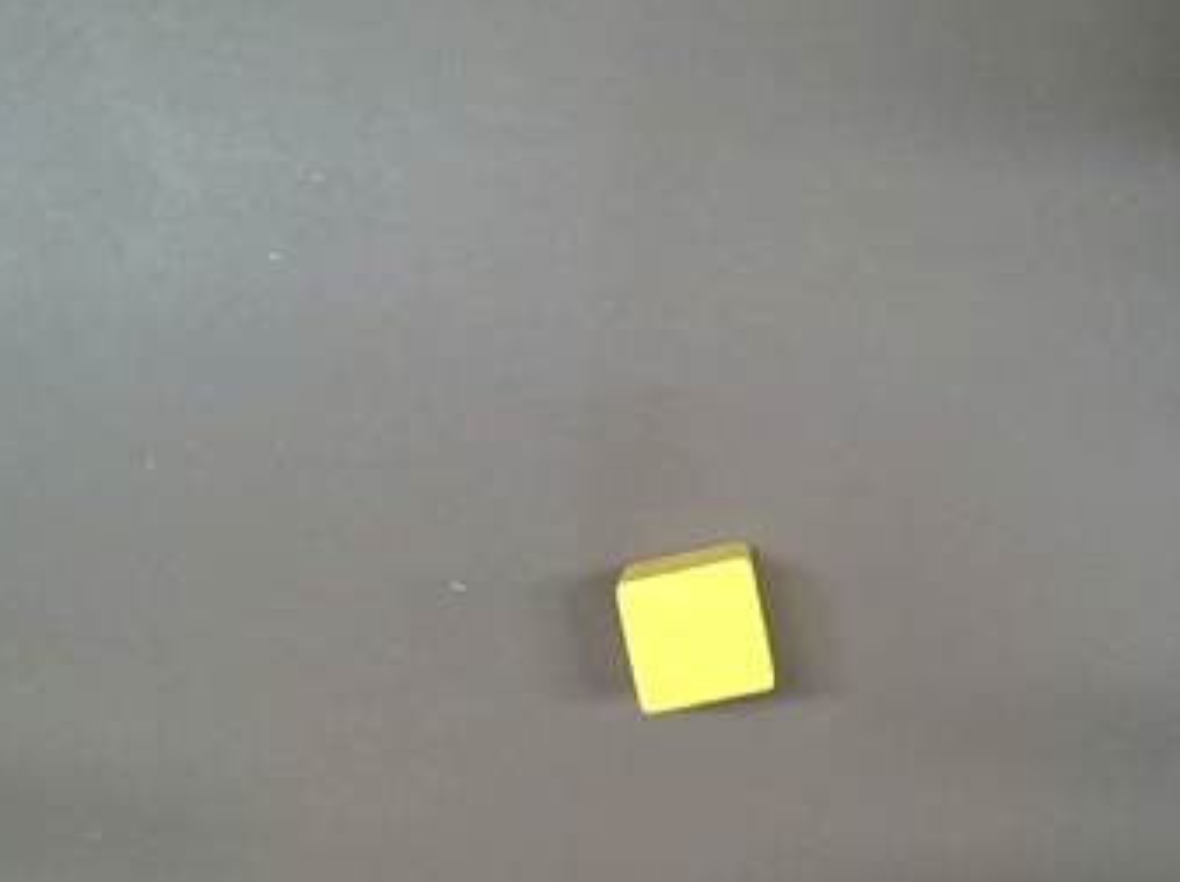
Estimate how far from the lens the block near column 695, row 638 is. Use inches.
19.0 inches

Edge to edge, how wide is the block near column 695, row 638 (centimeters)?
5.3 centimeters

